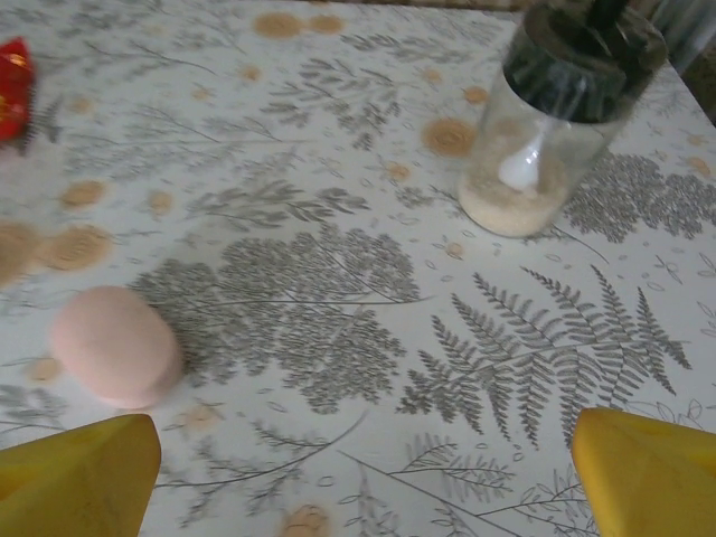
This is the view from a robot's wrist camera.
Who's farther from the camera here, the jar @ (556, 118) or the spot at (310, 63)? spot at (310, 63)
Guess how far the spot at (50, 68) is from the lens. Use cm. 31.1
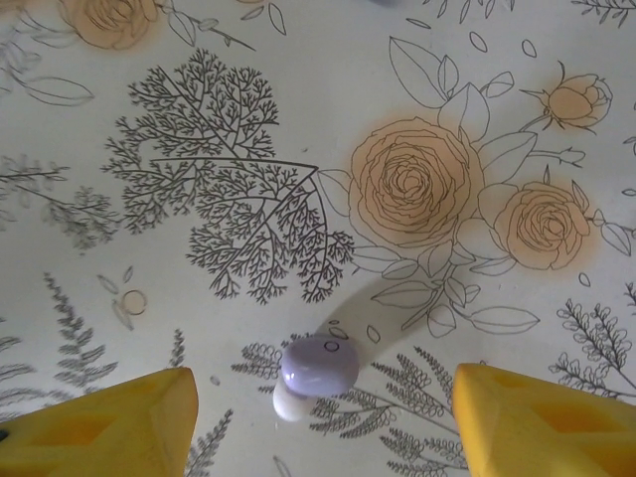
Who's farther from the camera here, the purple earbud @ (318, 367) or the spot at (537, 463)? purple earbud @ (318, 367)
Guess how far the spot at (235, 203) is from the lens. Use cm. 11.6
